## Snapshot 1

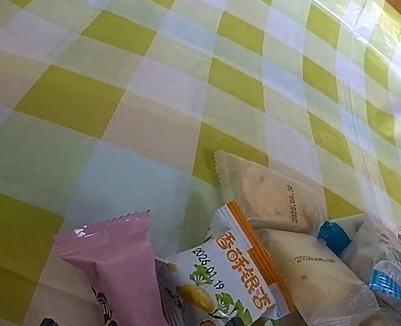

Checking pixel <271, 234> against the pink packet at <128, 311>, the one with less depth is the pink packet at <128, 311>.
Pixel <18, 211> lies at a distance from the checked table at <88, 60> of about 5.5 inches.
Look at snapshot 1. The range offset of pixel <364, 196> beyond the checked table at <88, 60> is 2.5 inches.
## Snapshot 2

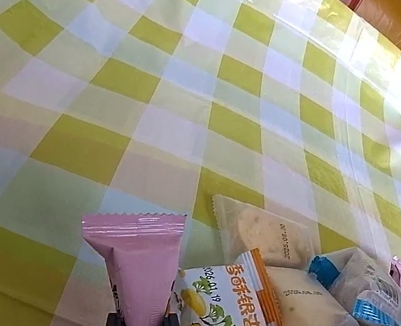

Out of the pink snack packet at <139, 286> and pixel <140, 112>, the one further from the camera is pixel <140, 112>.
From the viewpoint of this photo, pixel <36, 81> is 10.0 inches away.
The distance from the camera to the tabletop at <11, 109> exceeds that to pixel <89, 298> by 2.8 inches.
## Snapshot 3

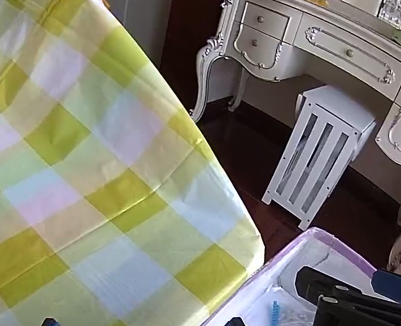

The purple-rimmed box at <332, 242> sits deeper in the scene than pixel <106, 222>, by 4.2 inches.
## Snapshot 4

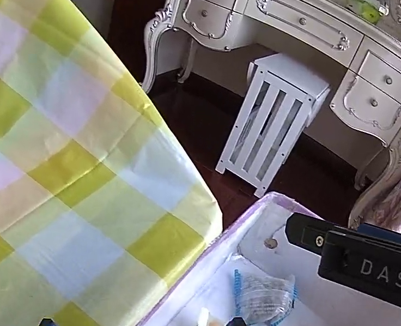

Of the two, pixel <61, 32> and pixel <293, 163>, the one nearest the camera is pixel <61, 32>.
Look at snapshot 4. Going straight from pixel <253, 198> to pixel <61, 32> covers 44.4 inches.
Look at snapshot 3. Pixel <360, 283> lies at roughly 14.7 inches from the camera.
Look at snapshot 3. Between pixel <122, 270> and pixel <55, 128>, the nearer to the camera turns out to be pixel <122, 270>.
